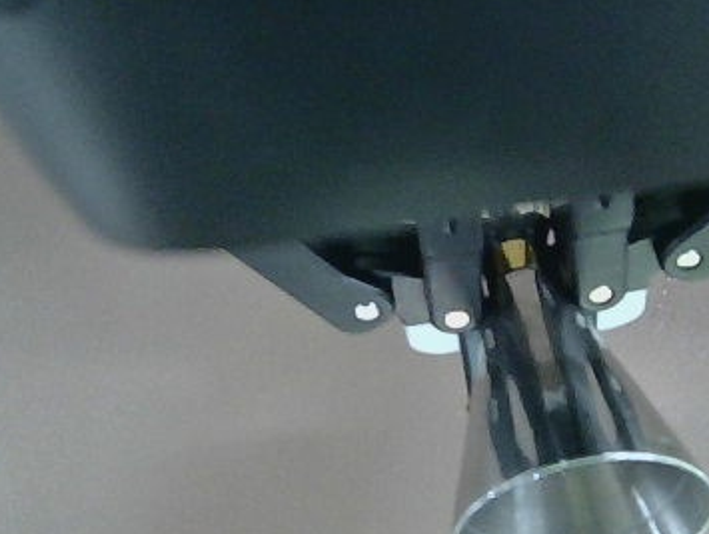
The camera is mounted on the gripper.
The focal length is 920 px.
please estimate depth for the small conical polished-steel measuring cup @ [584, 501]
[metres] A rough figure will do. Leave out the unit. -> 0.18
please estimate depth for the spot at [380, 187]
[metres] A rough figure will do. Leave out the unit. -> 0.07
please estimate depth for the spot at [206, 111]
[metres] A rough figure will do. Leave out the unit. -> 0.07
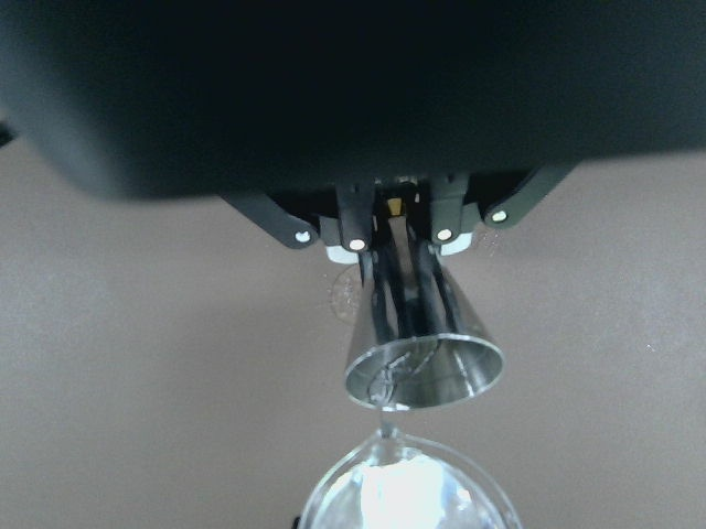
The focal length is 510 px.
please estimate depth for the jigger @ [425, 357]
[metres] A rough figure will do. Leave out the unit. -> 0.18
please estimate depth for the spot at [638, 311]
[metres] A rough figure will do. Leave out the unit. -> 0.34
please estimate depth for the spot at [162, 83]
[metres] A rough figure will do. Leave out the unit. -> 0.06
